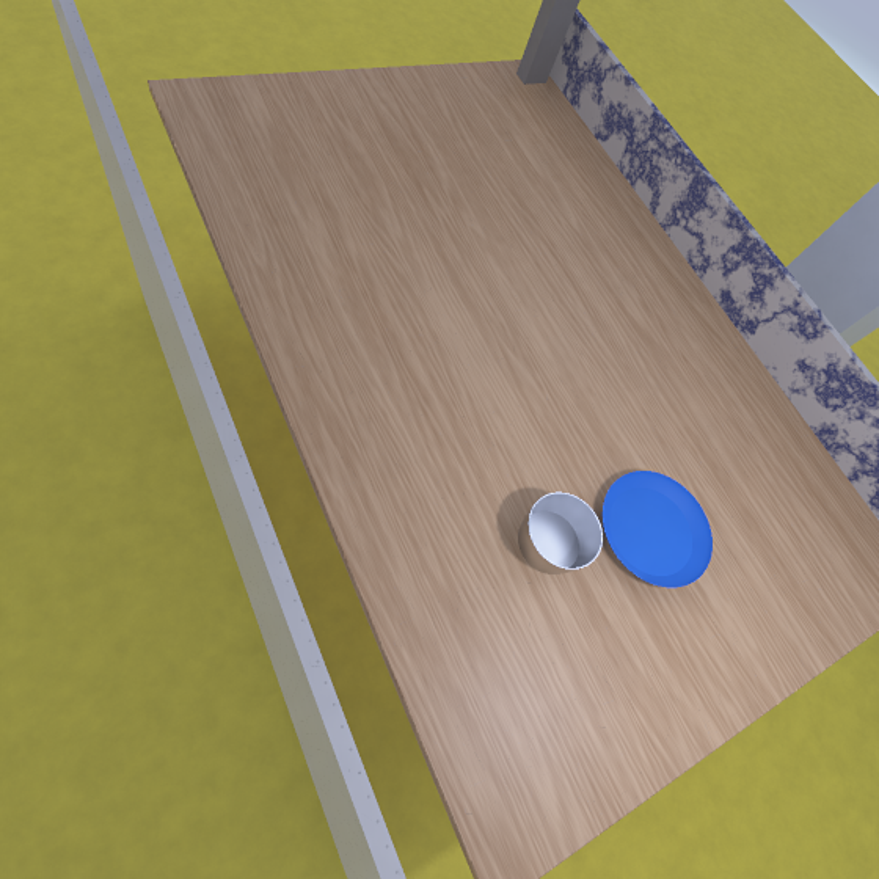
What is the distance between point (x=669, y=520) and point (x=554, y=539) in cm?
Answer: 27
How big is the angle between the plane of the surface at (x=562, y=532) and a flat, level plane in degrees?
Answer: 0
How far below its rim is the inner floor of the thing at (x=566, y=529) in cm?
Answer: 8
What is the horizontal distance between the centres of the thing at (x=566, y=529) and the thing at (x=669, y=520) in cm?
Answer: 23
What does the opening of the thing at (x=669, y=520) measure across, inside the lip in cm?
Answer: 24
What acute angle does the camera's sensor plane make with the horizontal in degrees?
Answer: 30
